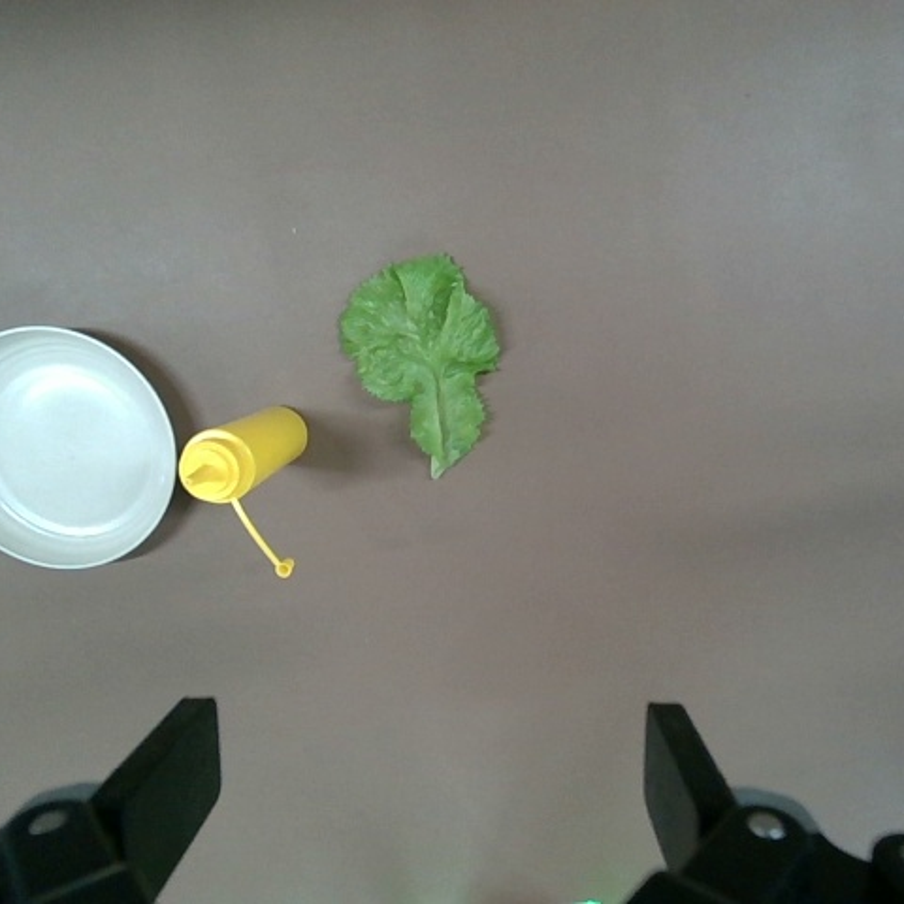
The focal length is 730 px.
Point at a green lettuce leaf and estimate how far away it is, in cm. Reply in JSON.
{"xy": [420, 339], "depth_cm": 57.1}
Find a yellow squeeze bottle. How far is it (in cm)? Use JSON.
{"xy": [228, 460], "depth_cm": 46.1}
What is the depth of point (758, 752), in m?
0.638
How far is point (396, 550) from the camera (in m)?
0.621
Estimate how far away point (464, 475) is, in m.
0.604
